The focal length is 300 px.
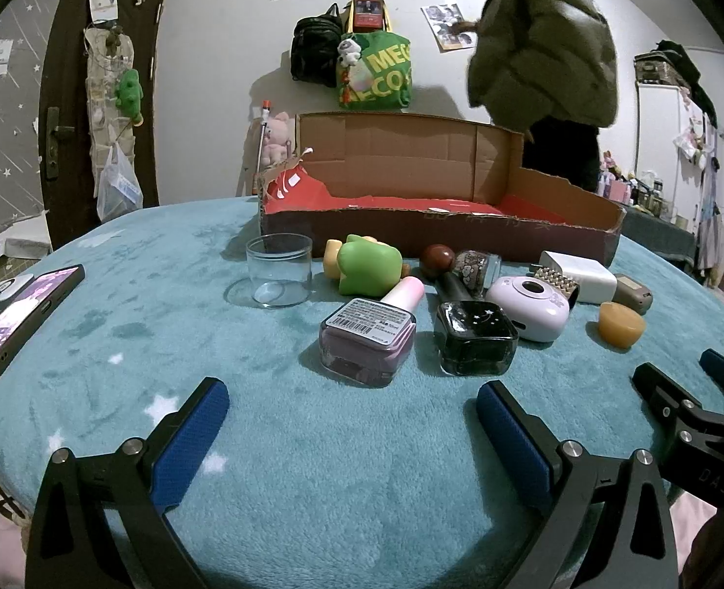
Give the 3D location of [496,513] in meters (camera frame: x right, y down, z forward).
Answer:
(0.041, 0.065, 0.066)

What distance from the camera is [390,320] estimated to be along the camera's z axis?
12.6cm

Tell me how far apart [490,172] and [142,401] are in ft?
1.733

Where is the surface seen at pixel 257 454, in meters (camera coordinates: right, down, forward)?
(-0.034, 0.052, 0.084)

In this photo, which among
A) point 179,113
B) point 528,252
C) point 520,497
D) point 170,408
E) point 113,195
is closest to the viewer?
point 520,497

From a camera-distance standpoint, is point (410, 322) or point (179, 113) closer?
point (410, 322)

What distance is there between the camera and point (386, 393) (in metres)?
0.114

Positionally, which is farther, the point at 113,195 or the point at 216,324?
the point at 113,195

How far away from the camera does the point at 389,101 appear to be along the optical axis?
1.102 metres

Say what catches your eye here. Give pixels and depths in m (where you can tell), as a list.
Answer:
- green toy [369,269]: 0.166 m
- lilac case [530,305]: 0.138 m
- clear glass cup [279,269]
- black bottle [476,340]: 0.116 m
- cut-open cardboard box [432,230]: 0.218 m
- phone [17,323]

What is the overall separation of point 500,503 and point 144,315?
0.660 feet

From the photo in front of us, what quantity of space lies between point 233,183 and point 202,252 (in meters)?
1.297

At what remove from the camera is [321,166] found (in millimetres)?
429

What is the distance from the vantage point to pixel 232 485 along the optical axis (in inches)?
2.85

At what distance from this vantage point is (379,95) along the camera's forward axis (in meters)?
1.072

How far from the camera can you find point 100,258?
24.1cm

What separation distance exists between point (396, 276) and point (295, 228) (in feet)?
0.283

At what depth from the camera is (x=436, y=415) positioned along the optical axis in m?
0.103
